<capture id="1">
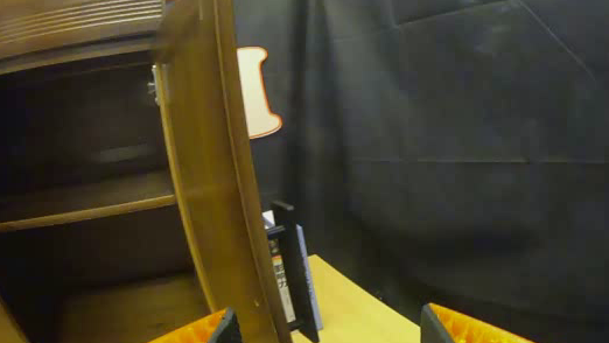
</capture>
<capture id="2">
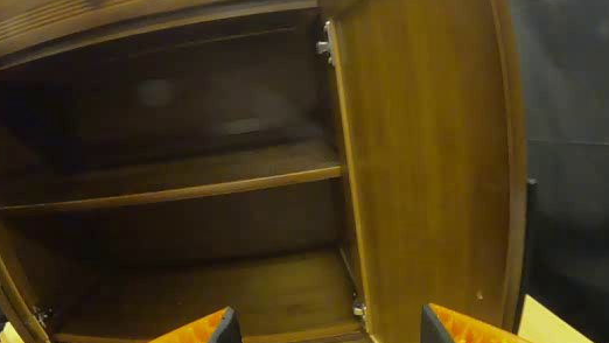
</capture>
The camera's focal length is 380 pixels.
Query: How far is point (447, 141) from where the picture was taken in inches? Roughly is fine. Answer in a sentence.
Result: I'd say 8 inches.
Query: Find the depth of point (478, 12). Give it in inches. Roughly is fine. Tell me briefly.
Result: Around 6 inches.
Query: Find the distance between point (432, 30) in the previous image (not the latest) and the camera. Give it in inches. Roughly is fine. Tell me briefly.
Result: Depth: 31 inches.
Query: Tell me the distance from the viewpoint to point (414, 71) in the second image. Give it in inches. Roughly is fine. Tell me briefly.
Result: Approximately 9 inches.
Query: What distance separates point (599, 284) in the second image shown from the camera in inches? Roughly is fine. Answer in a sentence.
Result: Point (599, 284) in the second image shown sits about 24 inches away.
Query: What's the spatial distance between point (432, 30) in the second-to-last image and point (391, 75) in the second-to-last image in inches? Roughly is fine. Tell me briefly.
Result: Roughly 7 inches in a straight line.
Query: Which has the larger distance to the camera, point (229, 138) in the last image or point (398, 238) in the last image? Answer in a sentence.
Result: Point (229, 138) in the last image is further.
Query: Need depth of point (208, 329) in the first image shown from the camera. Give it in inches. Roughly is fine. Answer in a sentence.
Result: Point (208, 329) in the first image shown sits about 5 inches away.
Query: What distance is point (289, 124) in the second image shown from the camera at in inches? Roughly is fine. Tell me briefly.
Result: About 29 inches from the camera.
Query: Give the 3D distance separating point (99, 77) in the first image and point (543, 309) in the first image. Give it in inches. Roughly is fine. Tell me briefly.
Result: About 42 inches, straight-line.
